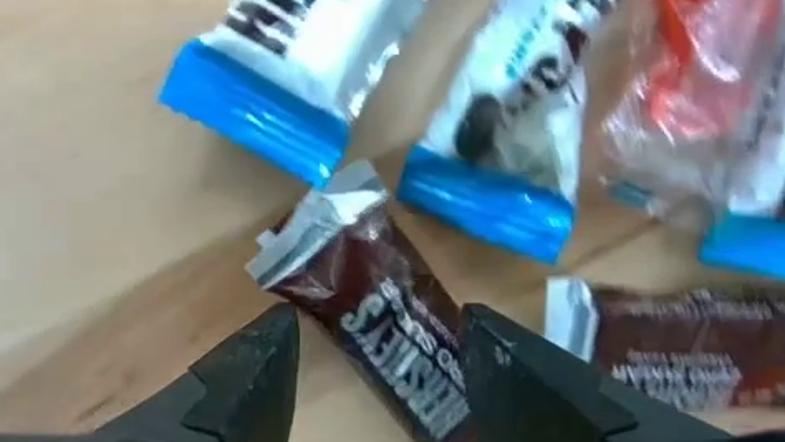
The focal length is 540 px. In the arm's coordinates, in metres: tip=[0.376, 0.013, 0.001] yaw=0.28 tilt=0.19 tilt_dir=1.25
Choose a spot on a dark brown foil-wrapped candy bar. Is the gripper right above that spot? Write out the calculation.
Dark brown foil-wrapped candy bar: pixel (747, 346)
Spot straight below the gripper: (386, 331)
Offset right in the image ≈ 0.081 m
Offset up in the image ≈ -0.007 m
Image right, in the arm's axes = (cos(yaw), sin(yaw)) = (cos(0.28), sin(0.28)) = (0.961, 0.276)
Image up, in the arm's axes = (-sin(yaw), cos(yaw)) = (-0.276, 0.961)
Move = offset right × image right + offset up × image up = 0.081 × (0.961, 0.276) + (-0.007) × (-0.276, 0.961) = (0.080, 0.016) m
Goal = tip + move = (0.376, 0.013) + (0.080, 0.016) = (0.456, 0.029) m
Distance to move = √(0.080² + 0.016²) = 0.082 m
Lined up (within 0.02 m)? 0.082 ≥ 0.02, so no
